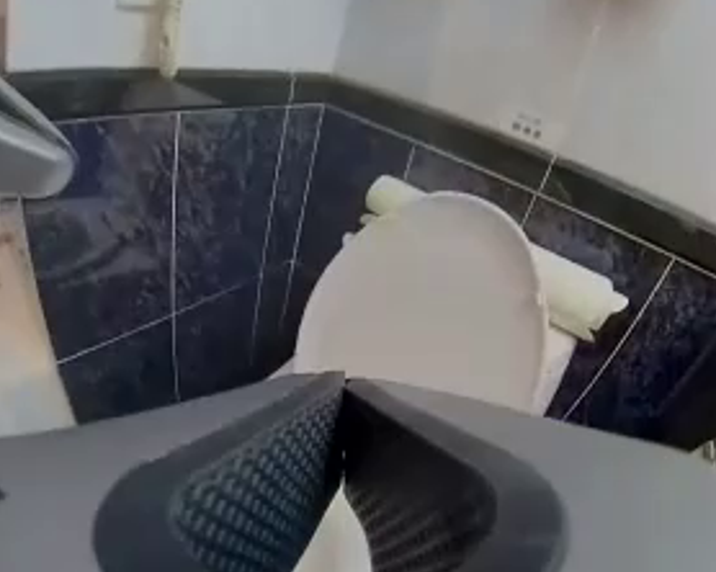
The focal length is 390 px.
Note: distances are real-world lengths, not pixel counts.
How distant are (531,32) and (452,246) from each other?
1.155 ft

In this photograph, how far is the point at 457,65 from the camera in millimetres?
560

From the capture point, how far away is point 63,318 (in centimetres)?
54.5

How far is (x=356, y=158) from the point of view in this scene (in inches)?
29.76

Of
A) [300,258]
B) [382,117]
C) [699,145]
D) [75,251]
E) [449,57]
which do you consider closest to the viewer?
[699,145]

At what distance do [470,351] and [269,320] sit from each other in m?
0.673

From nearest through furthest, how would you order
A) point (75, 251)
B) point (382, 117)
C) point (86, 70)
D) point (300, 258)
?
point (86, 70) < point (75, 251) < point (382, 117) < point (300, 258)

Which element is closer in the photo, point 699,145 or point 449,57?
point 699,145

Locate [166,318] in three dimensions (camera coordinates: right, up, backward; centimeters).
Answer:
(-37.6, -7.6, -73.7)

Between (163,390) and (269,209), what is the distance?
481 mm

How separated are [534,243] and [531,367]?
23.9 centimetres

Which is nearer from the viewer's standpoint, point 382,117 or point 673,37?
point 673,37

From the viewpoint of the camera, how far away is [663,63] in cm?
39.2

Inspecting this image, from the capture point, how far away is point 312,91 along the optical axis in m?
0.694

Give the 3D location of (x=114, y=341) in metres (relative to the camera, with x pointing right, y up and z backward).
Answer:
(-0.440, -0.119, -0.659)

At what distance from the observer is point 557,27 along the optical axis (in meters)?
0.448

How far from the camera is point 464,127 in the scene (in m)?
0.599

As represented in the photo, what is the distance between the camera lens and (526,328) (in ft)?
1.505

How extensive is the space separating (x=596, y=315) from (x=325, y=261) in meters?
0.589

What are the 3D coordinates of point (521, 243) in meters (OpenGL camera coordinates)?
(0.192, 0.044, -0.438)

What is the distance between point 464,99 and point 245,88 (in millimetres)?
371

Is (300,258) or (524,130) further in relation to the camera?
(300,258)

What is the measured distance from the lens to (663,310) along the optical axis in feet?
1.750
